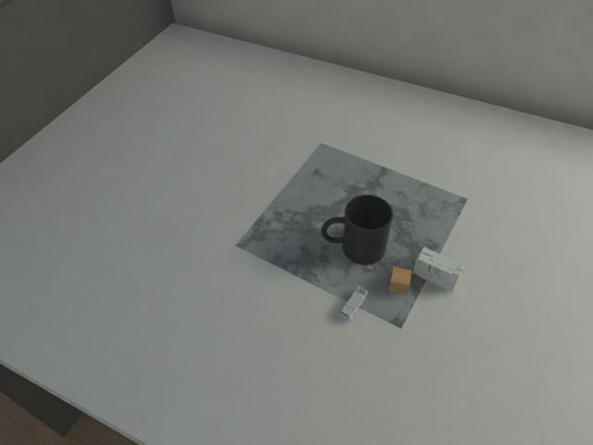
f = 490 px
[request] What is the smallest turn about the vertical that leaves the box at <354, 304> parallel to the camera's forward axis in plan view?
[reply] ~36 degrees
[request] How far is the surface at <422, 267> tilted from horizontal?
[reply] ~89 degrees
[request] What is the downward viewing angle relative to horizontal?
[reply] ~51 degrees
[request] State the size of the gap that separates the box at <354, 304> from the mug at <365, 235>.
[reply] ~0.051 metres
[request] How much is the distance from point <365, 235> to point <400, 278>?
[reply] ~0.089 metres
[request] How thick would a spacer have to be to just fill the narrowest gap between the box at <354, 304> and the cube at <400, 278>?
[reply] ~0.036 metres
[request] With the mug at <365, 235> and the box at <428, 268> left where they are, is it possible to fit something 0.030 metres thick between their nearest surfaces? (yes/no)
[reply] yes
